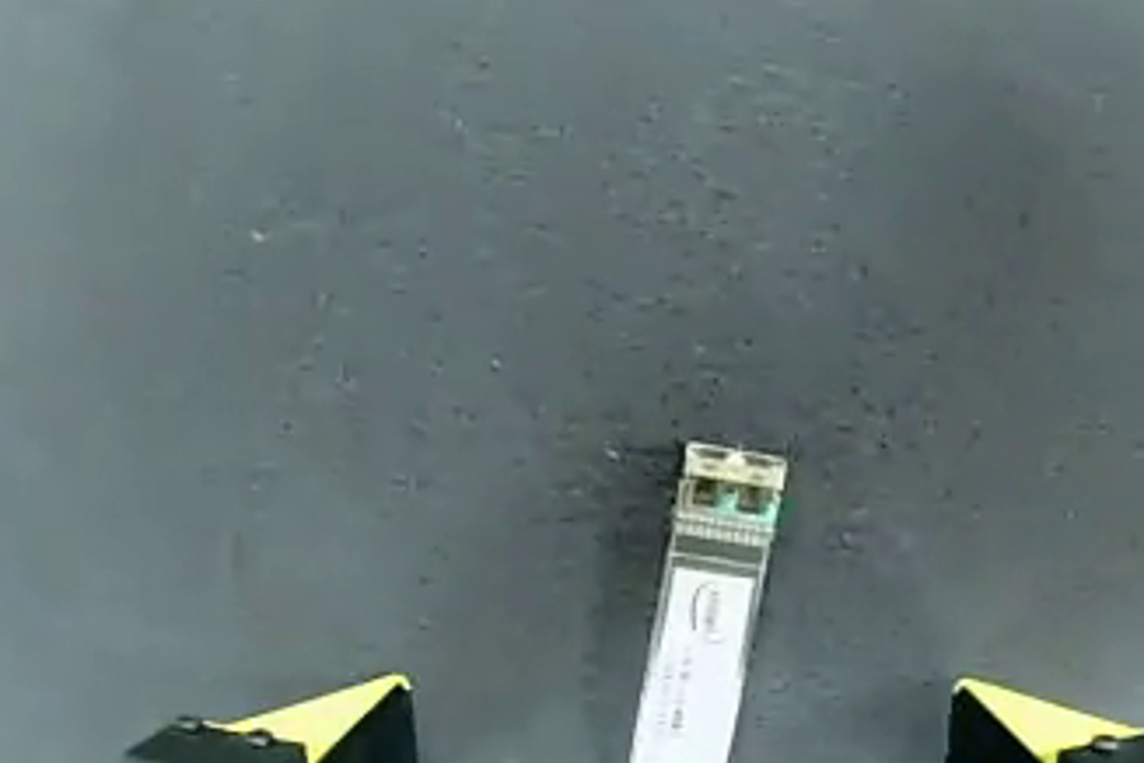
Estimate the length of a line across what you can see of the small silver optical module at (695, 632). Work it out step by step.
Real size ≈ 1.2 cm
Endpoints: (657, 626), (746, 641)
Size in the image = √((746 - 657)² + (641 - 626)²) = 90 px
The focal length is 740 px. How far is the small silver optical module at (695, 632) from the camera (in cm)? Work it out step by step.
Depth = focal length · real size / size in the image = 740 · 1.2 / 90 = 9.9 cm
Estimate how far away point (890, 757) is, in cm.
10.3
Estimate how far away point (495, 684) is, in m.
0.102
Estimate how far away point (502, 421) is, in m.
0.104
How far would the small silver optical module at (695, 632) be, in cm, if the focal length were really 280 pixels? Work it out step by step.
Depth = focal length · real size / size in the image = 280 · 1.2 / 90 = 3.7 cm
